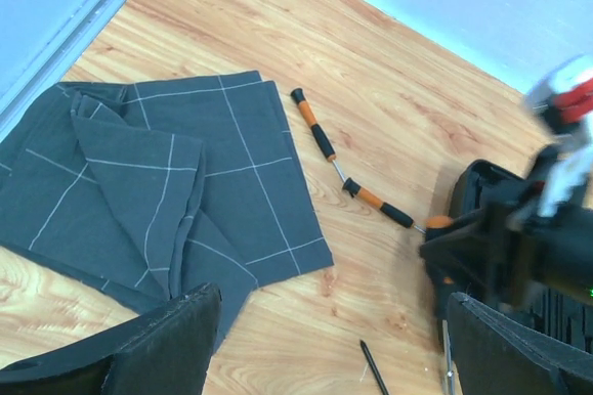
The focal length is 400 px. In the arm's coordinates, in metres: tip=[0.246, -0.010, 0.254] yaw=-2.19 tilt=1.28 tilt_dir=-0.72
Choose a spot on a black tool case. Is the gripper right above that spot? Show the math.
Black tool case: at (556, 316)
Going straight down, the gripper lands at: (245, 364)
Gap right in the image ≈ 0.347 m
Gap up in the image ≈ 0.071 m
Image right, in the arm's axes = (cos(yaw), sin(yaw)) = (cos(-2.19), sin(-2.19)) = (-0.580, -0.814)
Image up, in the arm's axes = (-sin(yaw), cos(yaw)) = (0.814, -0.580)
Move = gap right · image right + gap up · image up = 0.347 · (-0.580, -0.814) + 0.071 · (0.814, -0.580) = (-0.143, -0.324) m
Target = tip + move = (0.246, -0.010) + (-0.143, -0.324) = (0.103, -0.334) m
Length of the move = √((-0.143)² + (-0.324)²) = 0.354 m
Lined up (within 0.02 m)? 0.354 ≥ 0.02, so no
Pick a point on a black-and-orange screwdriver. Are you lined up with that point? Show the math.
Black-and-orange screwdriver: at (351, 186)
Going straight down, the gripper lands at: (245, 364)
Gap right in the image ≈ 0.093 m
Gap up in the image ≈ 0.195 m
Image right, in the arm's axes = (cos(yaw), sin(yaw)) = (cos(-2.19), sin(-2.19)) = (-0.580, -0.814)
Image up, in the arm's axes = (-sin(yaw), cos(yaw)) = (0.814, -0.580)
Move = gap right · image right + gap up · image up = 0.093 · (-0.580, -0.814) + 0.195 · (0.814, -0.580) = (0.105, -0.189) m
Target = tip + move = (0.246, -0.010) + (0.105, -0.189) = (0.351, -0.199) m
Length of the move = √(0.105² + (-0.189)²) = 0.216 m
Lined up (within 0.02 m)? 0.216 ≥ 0.02, so no
